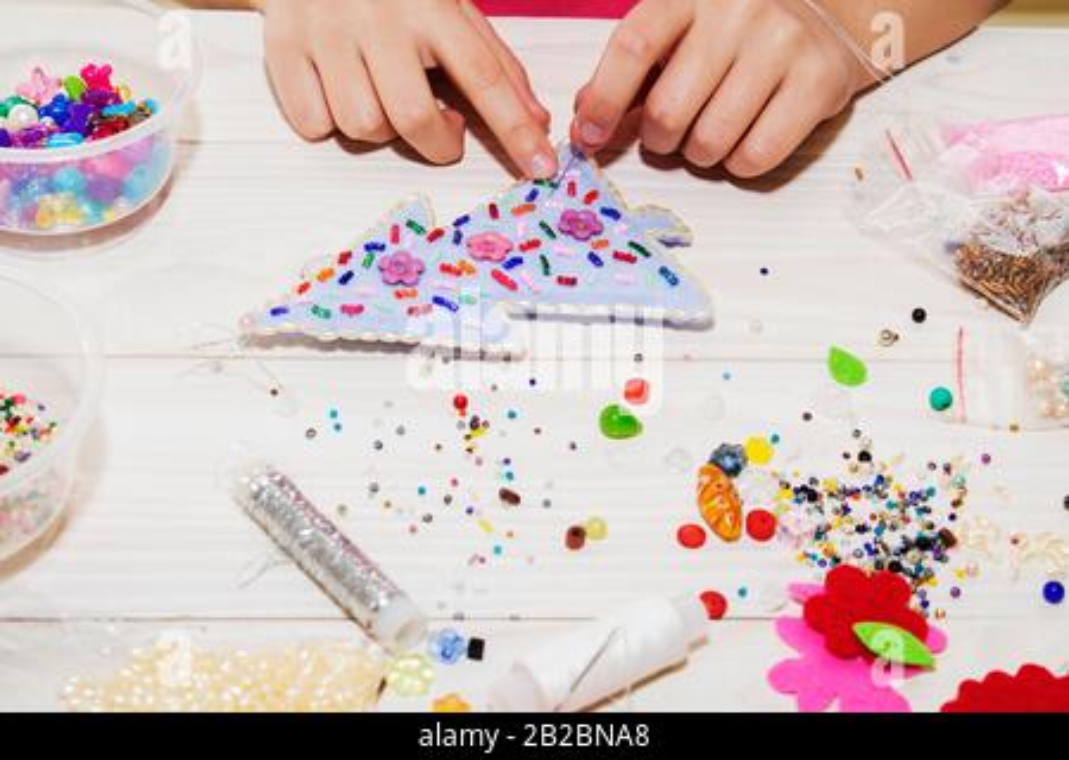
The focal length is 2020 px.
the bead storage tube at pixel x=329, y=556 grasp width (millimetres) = 14
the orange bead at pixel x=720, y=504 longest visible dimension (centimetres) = 2.2
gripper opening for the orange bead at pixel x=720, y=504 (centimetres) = 1.1
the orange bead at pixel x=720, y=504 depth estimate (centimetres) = 56.3
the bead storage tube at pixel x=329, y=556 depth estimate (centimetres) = 54.2
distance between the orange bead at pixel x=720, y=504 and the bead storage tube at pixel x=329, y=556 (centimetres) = 11.0
